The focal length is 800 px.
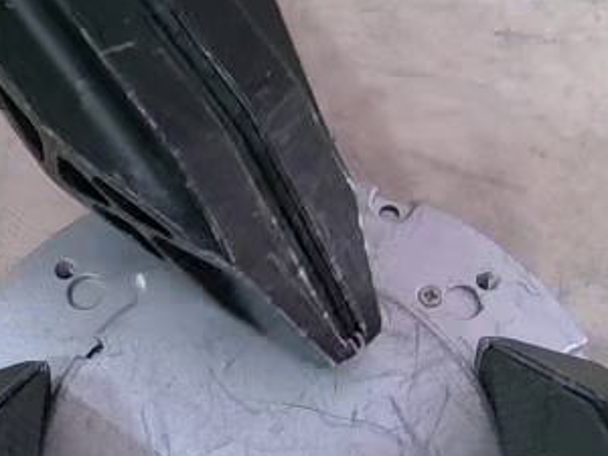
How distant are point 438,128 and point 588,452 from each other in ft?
0.335

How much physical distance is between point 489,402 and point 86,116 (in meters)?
0.062

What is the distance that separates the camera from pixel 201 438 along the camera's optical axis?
0.098 metres

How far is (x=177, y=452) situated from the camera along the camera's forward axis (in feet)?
0.319

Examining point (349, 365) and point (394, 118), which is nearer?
point (349, 365)

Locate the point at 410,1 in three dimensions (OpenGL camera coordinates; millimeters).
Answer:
(23, 51, -190)

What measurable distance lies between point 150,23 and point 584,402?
2.39 inches

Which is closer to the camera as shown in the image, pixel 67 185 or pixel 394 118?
pixel 67 185

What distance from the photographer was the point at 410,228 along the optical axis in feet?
0.388

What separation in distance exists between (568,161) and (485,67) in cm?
2.8

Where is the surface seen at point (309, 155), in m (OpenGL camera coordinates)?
(0.000, 0.008, -0.095)

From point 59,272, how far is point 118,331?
14mm

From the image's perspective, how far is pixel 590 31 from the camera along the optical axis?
0.618 feet

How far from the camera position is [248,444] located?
0.098 metres

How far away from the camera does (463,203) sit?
164mm

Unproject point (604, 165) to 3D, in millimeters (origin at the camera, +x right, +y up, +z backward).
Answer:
(59, 12, -170)

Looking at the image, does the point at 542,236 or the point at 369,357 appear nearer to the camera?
the point at 369,357

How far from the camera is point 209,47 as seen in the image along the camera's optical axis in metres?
0.090

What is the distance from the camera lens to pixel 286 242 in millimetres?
96

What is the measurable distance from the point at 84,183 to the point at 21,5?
22 mm

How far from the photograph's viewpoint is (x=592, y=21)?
0.190 metres
